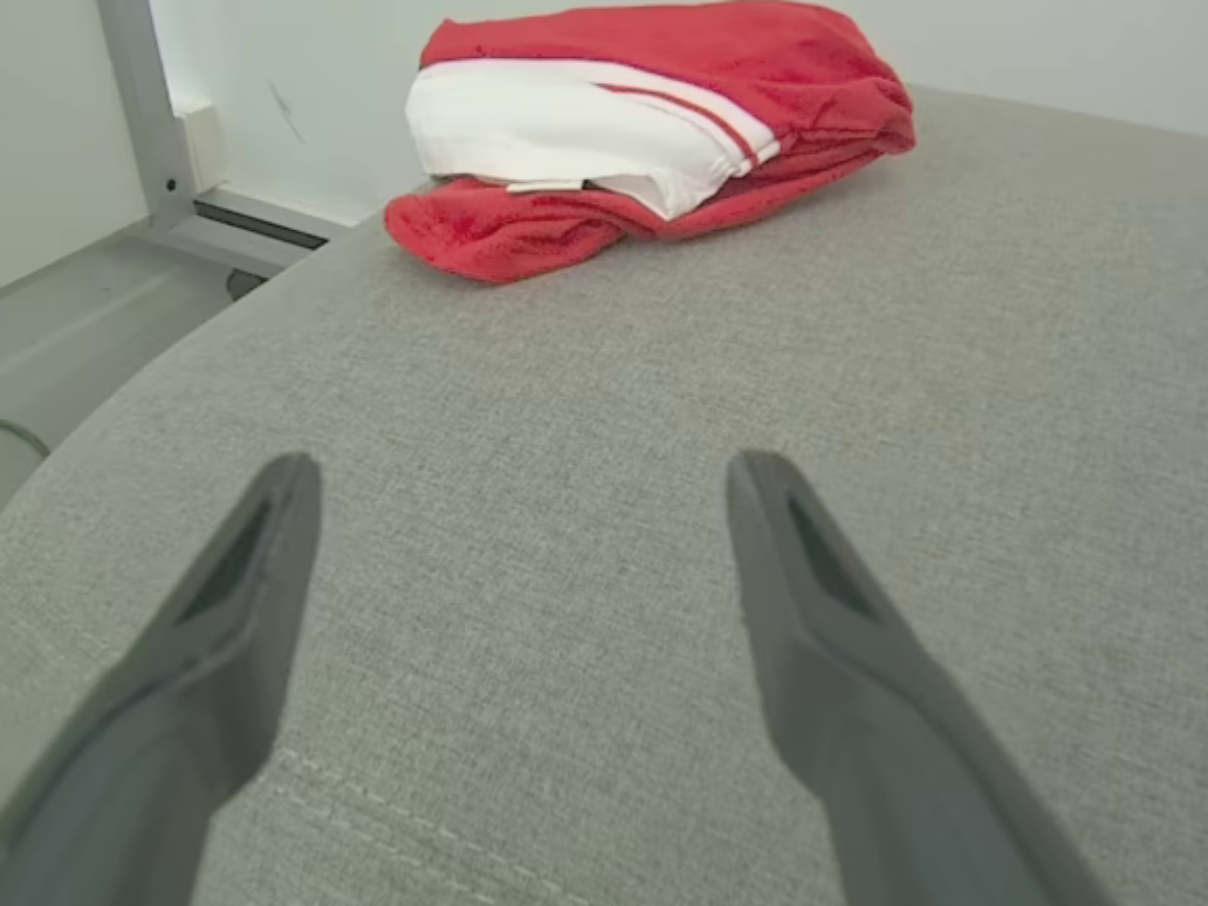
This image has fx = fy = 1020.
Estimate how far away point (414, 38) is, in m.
0.880
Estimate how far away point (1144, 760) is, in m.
0.213
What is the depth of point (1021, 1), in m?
0.644
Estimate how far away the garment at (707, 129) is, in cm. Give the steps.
Actual size ≈ 18.4 cm
Endpoints: (424, 155), (911, 111)
Apparent size = sqrt((911 - 424)^2 + (155 - 111)^2) = 489 px
Distance = focal length * actual size / apparent size = 1020 * 18.4 / 489 = 38.4 cm
